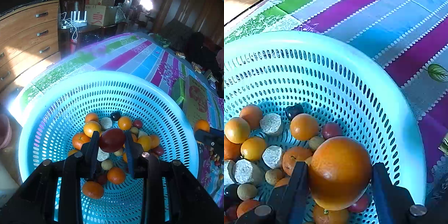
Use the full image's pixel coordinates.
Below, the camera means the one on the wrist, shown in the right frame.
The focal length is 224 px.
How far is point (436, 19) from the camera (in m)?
0.414
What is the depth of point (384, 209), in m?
0.086
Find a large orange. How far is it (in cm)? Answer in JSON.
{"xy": [340, 171], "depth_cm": 10.4}
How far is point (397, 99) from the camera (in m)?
0.204
